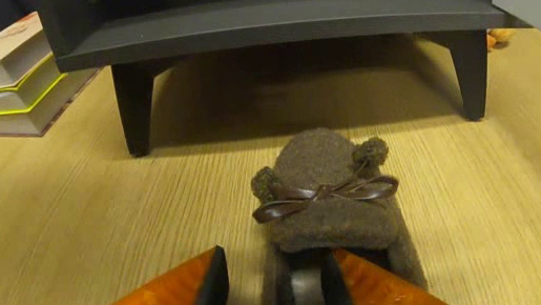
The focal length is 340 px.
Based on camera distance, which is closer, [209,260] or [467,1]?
[209,260]

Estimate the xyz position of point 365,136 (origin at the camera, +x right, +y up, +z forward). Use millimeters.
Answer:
(79, 14, 281)

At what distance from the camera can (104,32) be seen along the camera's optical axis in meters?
0.220

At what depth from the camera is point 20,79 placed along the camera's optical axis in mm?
292

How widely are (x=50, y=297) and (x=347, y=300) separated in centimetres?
20.8

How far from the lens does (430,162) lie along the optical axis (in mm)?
250

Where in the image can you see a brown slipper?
(325, 194)

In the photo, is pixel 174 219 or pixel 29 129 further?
pixel 29 129

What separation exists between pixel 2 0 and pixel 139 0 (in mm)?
634

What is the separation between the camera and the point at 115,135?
31.7 centimetres

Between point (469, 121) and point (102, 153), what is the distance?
34.2cm

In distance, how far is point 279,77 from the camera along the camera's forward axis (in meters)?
0.360

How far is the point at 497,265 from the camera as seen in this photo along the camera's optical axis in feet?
0.579

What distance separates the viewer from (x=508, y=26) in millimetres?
188

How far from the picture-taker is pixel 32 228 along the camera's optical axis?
233mm

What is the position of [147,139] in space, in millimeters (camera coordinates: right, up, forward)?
(-107, 11, 288)

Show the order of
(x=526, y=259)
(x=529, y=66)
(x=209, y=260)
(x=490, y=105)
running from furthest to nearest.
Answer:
(x=529, y=66), (x=490, y=105), (x=526, y=259), (x=209, y=260)

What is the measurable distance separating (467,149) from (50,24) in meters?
0.332
